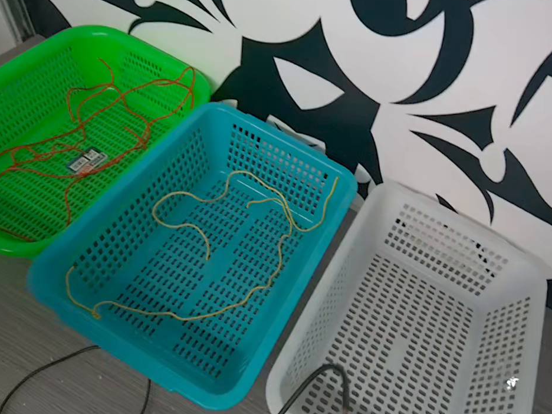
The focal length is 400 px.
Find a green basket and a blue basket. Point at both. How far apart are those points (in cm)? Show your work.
Green basket: at (9, 110), depth ≈ 57.9 cm
Blue basket: at (138, 265), depth ≈ 53.4 cm
Offset across the image ≈ 29.4 cm
Depth offset = 57.9 - 53.4 = 4.5 cm
Total distance = √(offset across the image² + depth offset²) = √(29.4² + 4.5²) = 29.7 cm
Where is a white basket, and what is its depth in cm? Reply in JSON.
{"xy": [426, 309], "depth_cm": 58.8}
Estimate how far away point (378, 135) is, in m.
0.606
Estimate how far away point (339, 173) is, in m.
0.568
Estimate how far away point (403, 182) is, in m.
0.639
